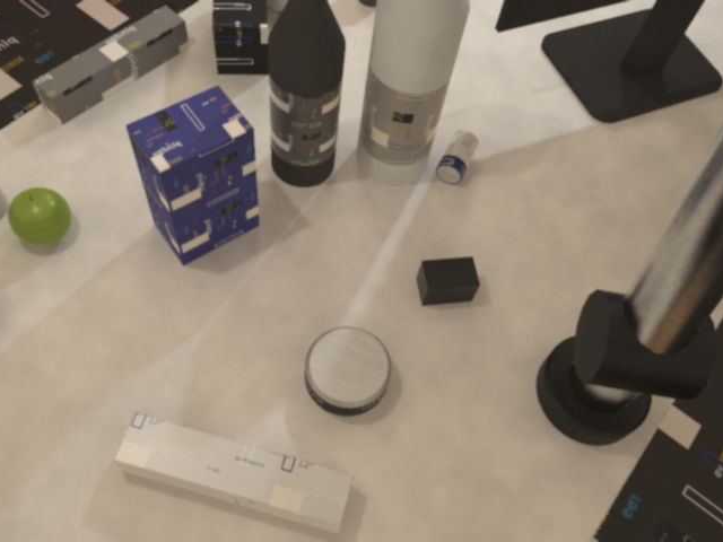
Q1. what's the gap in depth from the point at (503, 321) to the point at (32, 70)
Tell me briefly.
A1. Roughly 108.1 centimeters farther from the camera.

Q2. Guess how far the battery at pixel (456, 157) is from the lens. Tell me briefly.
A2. That's 82.7 centimeters.

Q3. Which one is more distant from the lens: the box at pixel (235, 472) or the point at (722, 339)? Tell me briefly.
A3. The point at (722, 339), I'd say.

